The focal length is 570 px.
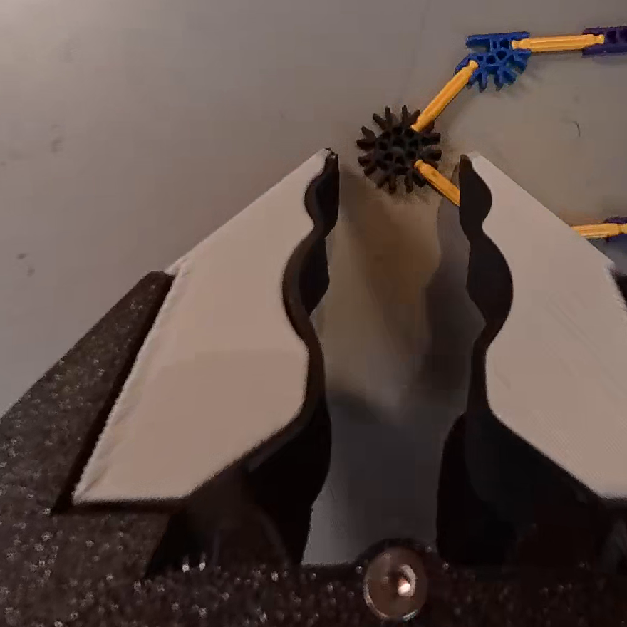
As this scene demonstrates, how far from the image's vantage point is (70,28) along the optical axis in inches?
6.54

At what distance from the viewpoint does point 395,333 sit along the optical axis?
0.15 m

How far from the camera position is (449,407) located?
5.92 inches

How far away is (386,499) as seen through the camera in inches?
6.05

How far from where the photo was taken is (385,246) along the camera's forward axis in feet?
0.50

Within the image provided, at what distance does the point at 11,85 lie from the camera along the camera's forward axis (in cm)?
16.9

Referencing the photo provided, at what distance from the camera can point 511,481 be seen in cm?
7.3

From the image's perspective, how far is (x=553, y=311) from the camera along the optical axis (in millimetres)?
84

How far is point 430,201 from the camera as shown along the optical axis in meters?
0.15
